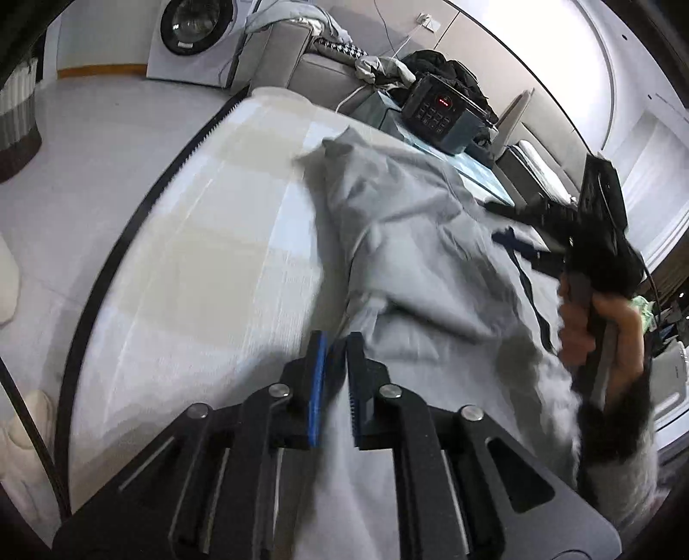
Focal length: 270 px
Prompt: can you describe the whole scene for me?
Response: a grey piece of clothing lies bunched up on a table with a pale checked surface, and black gripper jaws are at the near part of it. on the right, a hand holds another black gripper device. behind the table there's a grey sofa with clothes on it, a dark boxy device with a red display, and a white front-loading washing machine.

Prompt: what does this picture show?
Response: a black gripper pinching grey fabric on a checked tabletop, with another handheld gripper on the right and a living area behind.

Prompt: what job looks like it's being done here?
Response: handling or folding a grey garment

Prompt: How far off is the point at pixel x=180, y=241 from whoever took this picture, in centimeters?
Response: 13.3

